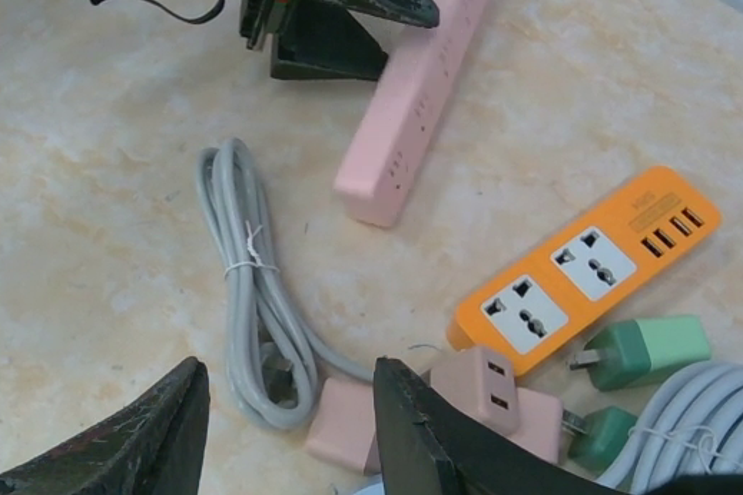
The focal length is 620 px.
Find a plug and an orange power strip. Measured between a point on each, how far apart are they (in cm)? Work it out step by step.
Plug: at (633, 355), depth: about 29.8 cm
Orange power strip: at (553, 293), depth: about 32.4 cm
Difference in the image plane: about 4.1 cm
Depth difference = 32.4 - 29.8 = 2.6 cm
Straight-line distance = sqrt(difference in the image plane^2 + depth difference^2) = sqrt(4.1^2 + 2.6^2) = 4.9 cm
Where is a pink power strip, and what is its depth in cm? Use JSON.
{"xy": [375, 176], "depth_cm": 34.2}
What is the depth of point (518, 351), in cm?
31.2
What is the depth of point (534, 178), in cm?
38.8
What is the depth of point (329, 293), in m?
0.37
